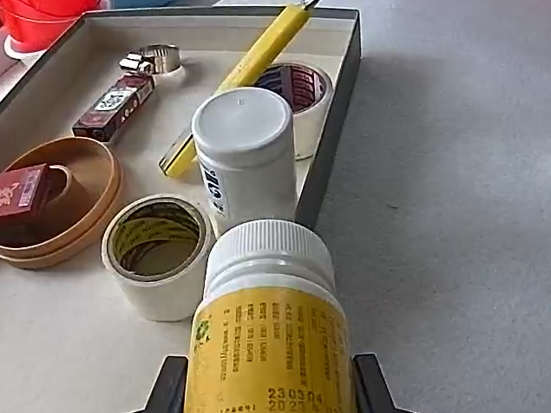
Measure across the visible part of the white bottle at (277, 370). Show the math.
True size: about 3.1 cm
Edge pixels: (188, 370), (350, 370)
Size in the image = 350 - 188 = 162 px
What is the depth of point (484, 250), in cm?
23.6
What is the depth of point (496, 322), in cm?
21.3
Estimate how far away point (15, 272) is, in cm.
25.4
